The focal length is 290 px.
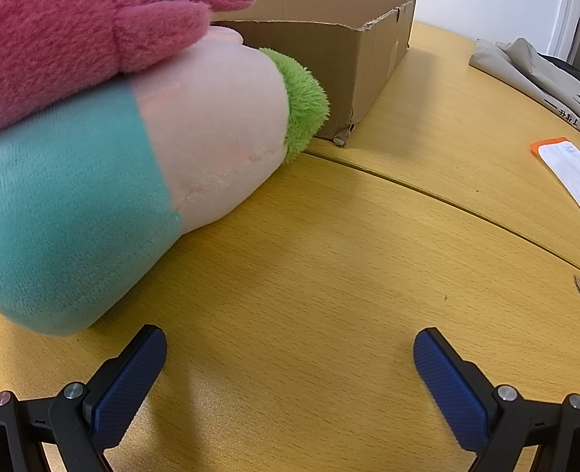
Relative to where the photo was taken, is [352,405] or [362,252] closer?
[352,405]

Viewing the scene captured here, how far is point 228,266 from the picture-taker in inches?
5.69

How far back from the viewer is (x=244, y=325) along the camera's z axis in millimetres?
126

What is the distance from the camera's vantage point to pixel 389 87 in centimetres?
27.6

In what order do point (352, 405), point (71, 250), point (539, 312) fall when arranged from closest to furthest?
point (71, 250) < point (352, 405) < point (539, 312)

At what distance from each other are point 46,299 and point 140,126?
0.217 ft

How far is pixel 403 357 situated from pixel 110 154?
0.139 m

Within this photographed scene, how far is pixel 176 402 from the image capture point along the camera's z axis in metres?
0.104

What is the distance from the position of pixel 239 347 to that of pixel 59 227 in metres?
0.086

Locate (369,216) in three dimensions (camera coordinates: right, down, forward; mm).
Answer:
(45, -11, 165)

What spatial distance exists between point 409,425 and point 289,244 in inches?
4.12

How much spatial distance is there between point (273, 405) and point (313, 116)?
138mm

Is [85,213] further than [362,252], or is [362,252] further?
[362,252]

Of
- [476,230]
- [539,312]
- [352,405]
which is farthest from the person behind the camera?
[476,230]

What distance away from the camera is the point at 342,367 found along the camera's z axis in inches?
4.54

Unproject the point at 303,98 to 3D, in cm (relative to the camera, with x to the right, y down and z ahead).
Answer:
(0.7, -6.9, 13.8)

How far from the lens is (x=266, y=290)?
0.137m

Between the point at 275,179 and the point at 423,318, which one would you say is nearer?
the point at 423,318

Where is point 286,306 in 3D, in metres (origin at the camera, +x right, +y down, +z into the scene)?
(-0.002, 0.032, 0.132)

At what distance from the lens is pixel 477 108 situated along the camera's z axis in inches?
10.62

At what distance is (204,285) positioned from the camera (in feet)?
0.452

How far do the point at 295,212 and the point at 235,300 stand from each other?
61mm

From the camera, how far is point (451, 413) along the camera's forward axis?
0.239 feet
